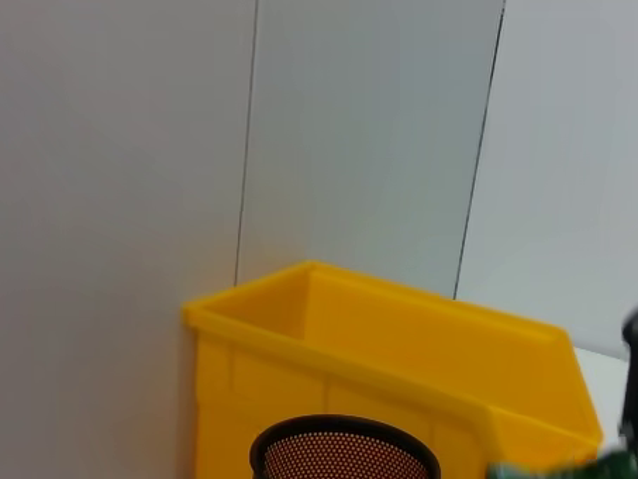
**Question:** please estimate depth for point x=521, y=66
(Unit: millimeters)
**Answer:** about 815 mm

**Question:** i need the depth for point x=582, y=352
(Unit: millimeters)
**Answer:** about 837 mm

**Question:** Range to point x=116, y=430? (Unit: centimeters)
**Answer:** about 45 cm

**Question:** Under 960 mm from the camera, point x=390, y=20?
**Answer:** yes

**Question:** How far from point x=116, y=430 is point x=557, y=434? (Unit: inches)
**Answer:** about 10 in

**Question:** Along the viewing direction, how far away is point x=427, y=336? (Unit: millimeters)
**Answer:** about 547 mm

